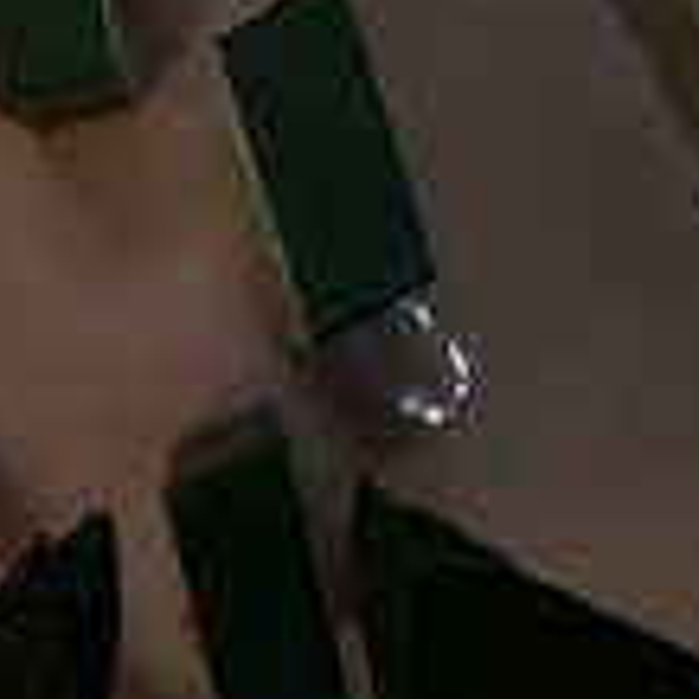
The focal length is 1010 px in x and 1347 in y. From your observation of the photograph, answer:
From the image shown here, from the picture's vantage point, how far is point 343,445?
212mm

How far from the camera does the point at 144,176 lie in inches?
8.10

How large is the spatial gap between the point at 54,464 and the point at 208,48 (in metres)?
0.072

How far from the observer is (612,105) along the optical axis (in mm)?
217

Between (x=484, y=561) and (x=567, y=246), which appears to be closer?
(x=484, y=561)

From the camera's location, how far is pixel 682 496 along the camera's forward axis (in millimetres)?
220

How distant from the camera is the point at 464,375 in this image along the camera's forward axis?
214 millimetres

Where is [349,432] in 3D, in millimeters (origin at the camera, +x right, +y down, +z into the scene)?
(-1, 13, 212)

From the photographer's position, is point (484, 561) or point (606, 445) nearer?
point (484, 561)

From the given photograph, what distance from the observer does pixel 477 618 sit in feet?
0.345

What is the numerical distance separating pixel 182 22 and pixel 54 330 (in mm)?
54

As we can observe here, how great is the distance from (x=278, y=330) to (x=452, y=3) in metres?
0.061

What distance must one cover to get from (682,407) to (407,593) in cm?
11.9

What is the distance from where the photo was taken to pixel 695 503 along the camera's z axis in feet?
0.725

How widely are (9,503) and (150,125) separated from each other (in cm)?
6.6

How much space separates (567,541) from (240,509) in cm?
7.8

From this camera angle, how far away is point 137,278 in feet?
0.676

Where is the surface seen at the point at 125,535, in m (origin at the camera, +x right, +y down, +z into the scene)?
(-0.047, 0.029, 0.207)

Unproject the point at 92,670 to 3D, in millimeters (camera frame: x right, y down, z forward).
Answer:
(-33, 31, 123)

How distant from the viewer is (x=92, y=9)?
0.556 feet
